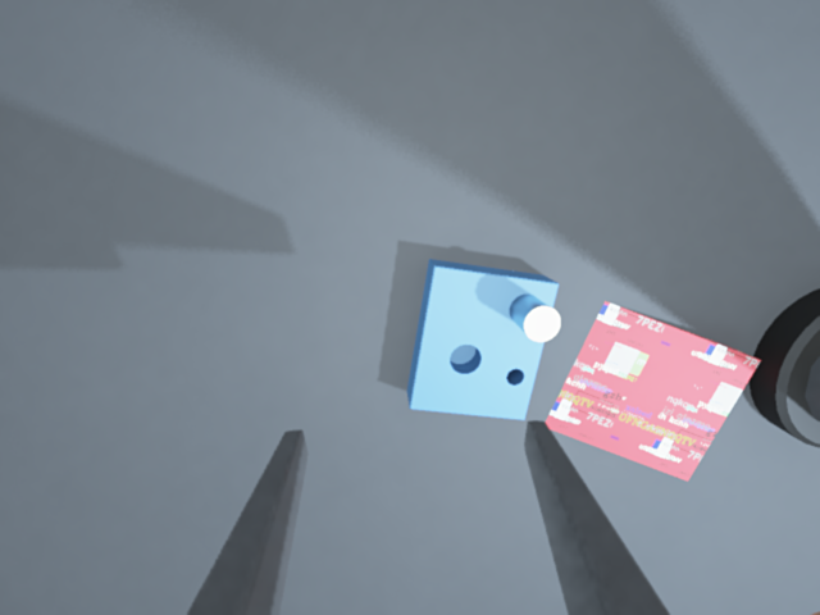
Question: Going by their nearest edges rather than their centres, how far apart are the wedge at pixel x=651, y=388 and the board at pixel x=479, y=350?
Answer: 2.3 centimeters

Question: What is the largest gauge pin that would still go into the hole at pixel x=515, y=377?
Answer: 0.9 centimeters

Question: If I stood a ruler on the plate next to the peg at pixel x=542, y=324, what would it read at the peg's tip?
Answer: 2.1 centimeters

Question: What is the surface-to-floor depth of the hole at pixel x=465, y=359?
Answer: 1.2 centimeters

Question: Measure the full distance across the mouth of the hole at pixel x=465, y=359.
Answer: 1.5 centimeters

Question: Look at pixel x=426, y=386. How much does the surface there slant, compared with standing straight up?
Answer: 90 degrees

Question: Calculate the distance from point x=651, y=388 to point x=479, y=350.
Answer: 10.1 centimeters

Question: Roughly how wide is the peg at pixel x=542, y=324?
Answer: 1.5 centimeters

